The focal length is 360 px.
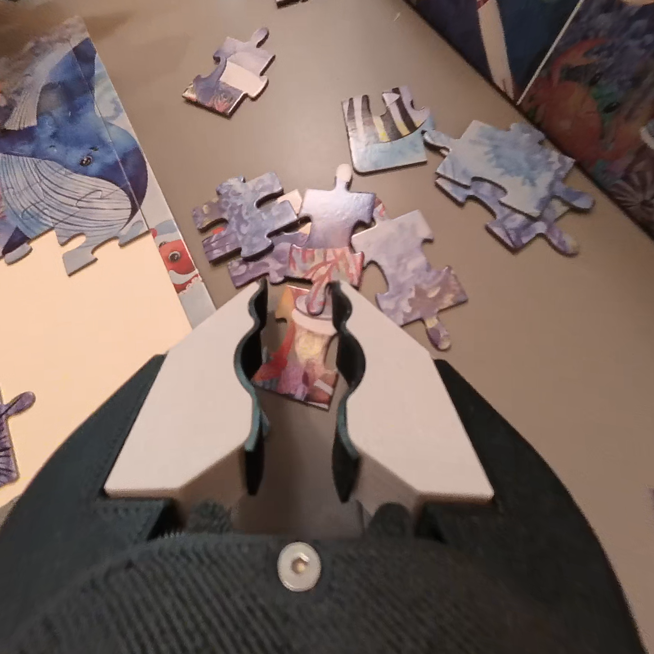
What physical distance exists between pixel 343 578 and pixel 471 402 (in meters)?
0.05

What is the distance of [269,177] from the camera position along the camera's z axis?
0.581 feet

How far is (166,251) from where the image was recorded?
17.2 centimetres

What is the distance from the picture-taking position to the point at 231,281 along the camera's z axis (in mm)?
166

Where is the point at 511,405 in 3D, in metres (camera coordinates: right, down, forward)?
(0.067, 0.029, 0.141)

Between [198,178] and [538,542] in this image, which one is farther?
[198,178]

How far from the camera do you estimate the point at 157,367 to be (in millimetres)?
87

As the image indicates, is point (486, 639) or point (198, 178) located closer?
point (486, 639)

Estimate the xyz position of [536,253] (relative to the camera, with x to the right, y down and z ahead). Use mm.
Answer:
(85, -31, 156)

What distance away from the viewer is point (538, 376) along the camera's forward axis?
14.3 centimetres

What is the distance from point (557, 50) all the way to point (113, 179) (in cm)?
21.4

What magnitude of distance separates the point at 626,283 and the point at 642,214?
2.9cm

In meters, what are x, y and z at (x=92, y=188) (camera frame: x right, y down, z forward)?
(-0.129, -0.076, 0.187)

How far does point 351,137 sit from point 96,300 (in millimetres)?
149

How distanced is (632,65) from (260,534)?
21.2cm

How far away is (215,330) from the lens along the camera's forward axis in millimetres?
101

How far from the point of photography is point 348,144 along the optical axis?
179mm

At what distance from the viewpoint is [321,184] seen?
17.5cm

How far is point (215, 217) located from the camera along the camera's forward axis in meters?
0.17

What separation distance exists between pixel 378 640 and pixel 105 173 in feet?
0.75
